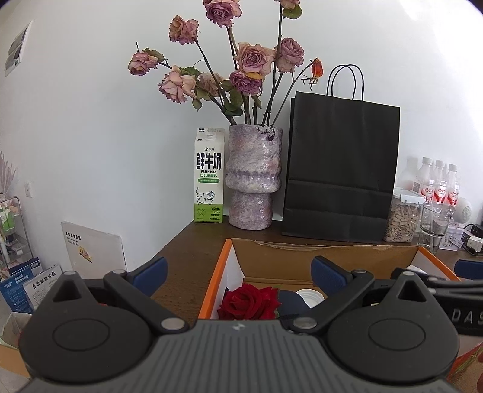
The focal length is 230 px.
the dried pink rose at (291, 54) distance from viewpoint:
13.8 inches
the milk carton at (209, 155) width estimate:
2.8 inches
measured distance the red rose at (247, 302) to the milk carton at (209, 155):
16.0 inches
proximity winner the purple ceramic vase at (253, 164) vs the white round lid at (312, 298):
the white round lid
